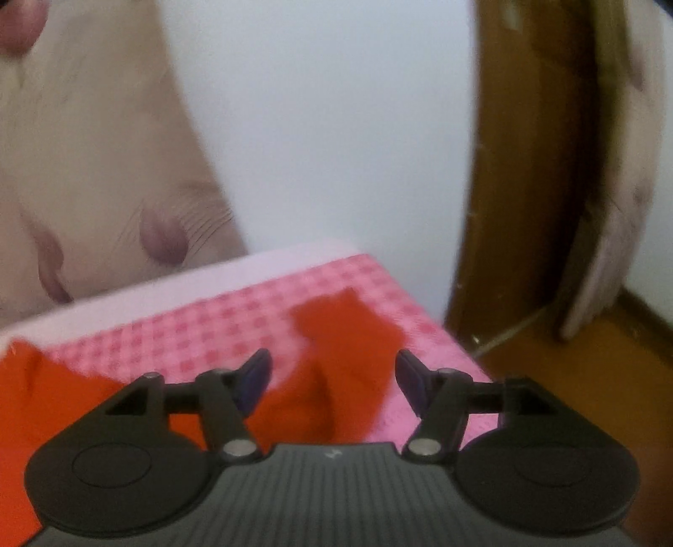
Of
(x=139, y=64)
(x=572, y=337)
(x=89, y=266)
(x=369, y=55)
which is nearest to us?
(x=139, y=64)

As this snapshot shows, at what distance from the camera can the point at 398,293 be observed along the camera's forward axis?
29.5 cm

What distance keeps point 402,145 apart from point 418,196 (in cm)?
8.7

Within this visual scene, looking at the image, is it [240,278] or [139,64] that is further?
[240,278]

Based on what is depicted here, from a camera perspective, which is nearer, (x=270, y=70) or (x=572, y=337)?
(x=270, y=70)

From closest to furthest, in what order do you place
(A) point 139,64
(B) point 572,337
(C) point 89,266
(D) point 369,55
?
(A) point 139,64 → (C) point 89,266 → (D) point 369,55 → (B) point 572,337

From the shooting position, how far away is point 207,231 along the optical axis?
1.107ft

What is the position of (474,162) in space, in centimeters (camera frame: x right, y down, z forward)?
(22.5, -19.8, 46.0)

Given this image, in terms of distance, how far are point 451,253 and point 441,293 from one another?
0.088 metres

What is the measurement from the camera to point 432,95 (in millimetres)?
367

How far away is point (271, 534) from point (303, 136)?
0.361 metres

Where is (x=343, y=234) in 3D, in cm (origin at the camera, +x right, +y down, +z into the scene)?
(0.6, -6.5, 42.6)

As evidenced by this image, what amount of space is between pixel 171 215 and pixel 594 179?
3.024 ft

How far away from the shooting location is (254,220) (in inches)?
14.16

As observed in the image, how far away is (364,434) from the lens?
0.584 ft

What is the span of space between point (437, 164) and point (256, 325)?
35.3cm

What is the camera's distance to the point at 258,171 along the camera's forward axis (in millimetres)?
330

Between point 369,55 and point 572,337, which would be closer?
point 369,55

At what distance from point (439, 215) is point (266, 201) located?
286 millimetres

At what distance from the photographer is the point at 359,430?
181 mm

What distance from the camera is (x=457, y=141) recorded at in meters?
0.426

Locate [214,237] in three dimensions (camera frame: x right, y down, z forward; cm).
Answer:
(-14.8, -5.1, 34.4)

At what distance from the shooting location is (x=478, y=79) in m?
0.376
